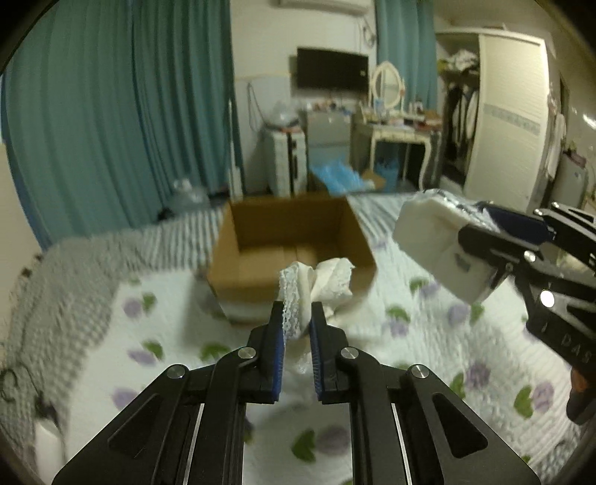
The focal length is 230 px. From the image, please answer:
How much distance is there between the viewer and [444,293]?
0.36 meters

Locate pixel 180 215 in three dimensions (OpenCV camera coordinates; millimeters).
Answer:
(-830, -253, 1512)

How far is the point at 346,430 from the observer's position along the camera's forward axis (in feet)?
0.71

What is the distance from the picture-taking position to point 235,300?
0.930 ft

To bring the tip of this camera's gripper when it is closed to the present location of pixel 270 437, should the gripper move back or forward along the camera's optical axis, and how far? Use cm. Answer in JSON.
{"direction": "forward", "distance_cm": 8.6}

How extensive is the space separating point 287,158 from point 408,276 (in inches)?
61.53

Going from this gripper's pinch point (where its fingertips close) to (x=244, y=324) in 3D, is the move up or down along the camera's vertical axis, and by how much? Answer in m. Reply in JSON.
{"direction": "down", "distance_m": 0.077}

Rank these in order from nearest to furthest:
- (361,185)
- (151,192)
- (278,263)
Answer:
(278,263) → (361,185) → (151,192)

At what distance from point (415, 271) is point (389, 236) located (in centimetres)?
10.7

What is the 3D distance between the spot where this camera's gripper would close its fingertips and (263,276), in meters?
0.29

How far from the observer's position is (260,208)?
406mm

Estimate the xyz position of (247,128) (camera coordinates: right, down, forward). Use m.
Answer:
(-0.438, -1.117, 1.872)

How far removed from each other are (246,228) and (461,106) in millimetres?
2807

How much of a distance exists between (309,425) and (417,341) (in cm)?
20.8

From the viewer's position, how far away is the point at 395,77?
5.585 ft

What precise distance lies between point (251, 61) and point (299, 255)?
6.589 ft

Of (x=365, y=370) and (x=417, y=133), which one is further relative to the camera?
(x=417, y=133)

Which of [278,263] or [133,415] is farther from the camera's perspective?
[278,263]

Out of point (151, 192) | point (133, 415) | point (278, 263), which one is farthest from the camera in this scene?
point (151, 192)

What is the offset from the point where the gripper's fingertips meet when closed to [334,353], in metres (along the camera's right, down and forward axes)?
(0.015, 0.003, -0.053)

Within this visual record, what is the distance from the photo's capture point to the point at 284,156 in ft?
5.64

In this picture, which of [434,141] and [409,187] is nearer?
[434,141]

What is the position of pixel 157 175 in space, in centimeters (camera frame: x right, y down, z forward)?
(-132.0, -71.7, 182.7)

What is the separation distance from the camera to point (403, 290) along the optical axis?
0.39 metres

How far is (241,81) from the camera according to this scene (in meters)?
1.59

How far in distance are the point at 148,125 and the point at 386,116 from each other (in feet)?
7.36

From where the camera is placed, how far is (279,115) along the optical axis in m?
1.62
